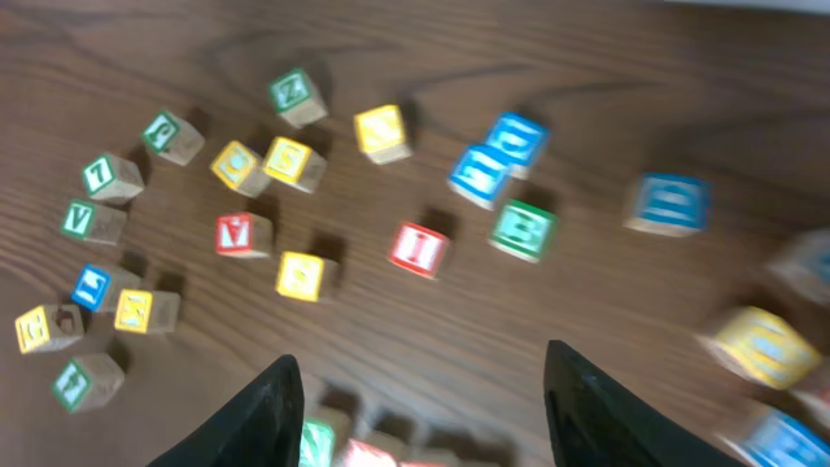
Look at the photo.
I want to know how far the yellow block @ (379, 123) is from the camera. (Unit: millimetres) About 302 mm
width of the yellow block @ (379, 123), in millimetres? About 35 mm
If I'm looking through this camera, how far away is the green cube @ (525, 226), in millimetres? About 267 mm
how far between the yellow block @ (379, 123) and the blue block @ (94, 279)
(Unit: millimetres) About 262 mm
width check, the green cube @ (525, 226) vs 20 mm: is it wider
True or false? True
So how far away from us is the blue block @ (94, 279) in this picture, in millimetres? About 336 mm
